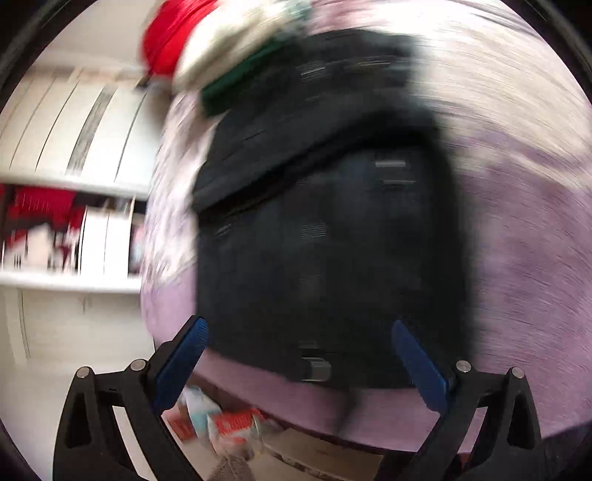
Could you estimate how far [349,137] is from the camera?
0.182 m

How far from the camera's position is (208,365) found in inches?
12.96

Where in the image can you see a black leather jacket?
[326,241]

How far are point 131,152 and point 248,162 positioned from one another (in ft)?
5.080

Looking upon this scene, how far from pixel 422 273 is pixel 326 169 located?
0.403ft

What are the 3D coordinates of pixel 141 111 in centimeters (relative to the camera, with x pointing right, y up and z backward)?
(-122.2, 108.4, -119.6)

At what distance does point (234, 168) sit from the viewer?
11.34 inches

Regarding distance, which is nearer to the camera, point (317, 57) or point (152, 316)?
point (317, 57)

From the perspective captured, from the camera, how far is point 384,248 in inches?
6.16

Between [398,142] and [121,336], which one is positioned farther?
[121,336]

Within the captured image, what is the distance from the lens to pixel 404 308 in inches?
5.56

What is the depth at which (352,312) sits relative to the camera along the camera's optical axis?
0.165 m

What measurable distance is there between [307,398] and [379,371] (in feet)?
0.268

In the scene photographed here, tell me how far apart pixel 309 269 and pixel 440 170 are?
0.134 m

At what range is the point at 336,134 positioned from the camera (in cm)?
18.9

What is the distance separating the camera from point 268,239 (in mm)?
231

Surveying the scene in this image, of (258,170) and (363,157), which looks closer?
(363,157)

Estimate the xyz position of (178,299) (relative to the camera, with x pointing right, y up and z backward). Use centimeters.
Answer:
(-27.0, -10.9, -45.2)
